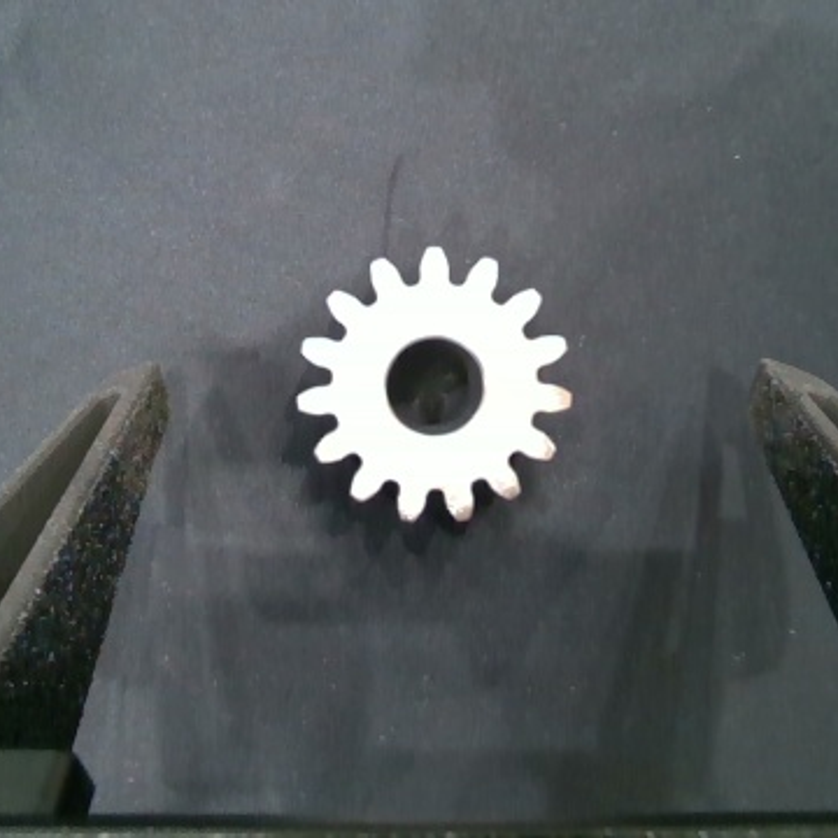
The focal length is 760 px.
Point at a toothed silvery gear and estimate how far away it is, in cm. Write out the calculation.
Location: (431, 313)
Opposite edges: (435, 247), (435, 489)
Span in the image = 489 - 247 = 242 px
True span ≈ 3.7 cm
Depth = focal length × true span / span in the image = 760 × 3.7 / 242 = 11.6 cm
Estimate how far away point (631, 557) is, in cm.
14.5
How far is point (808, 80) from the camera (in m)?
0.138
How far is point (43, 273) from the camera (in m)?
0.140
